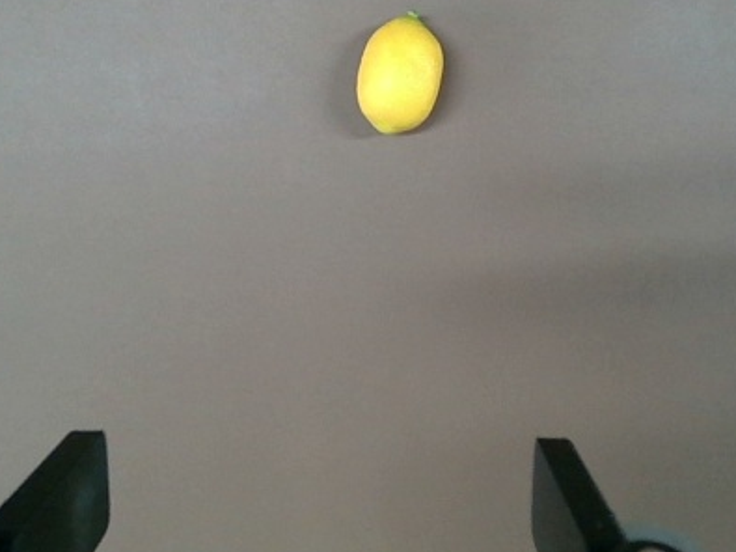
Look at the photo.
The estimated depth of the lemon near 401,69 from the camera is 52.2 cm.
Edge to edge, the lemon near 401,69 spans 5.9 cm.
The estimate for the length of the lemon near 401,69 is 9.2 cm.
